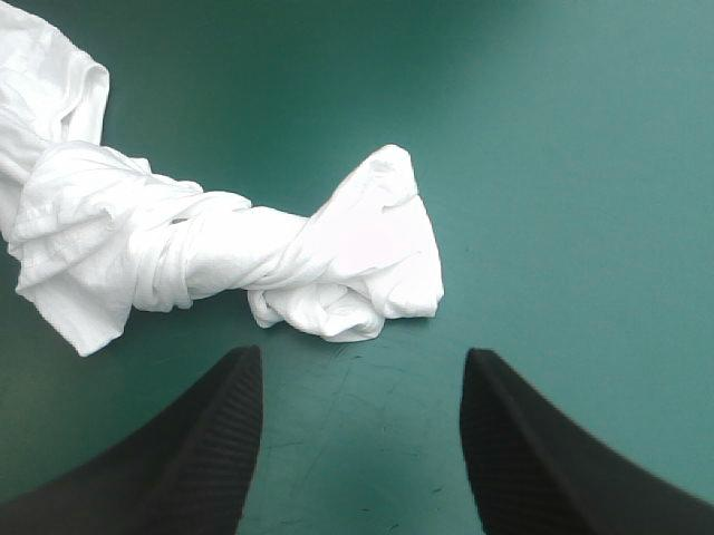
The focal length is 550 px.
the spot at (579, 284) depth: 37.1 cm
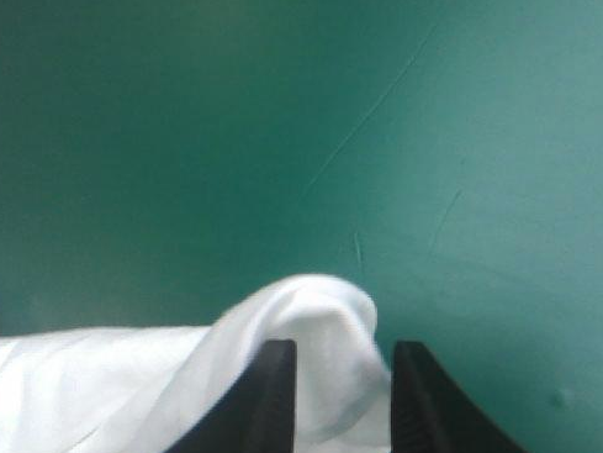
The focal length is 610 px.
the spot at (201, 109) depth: 22.8 cm
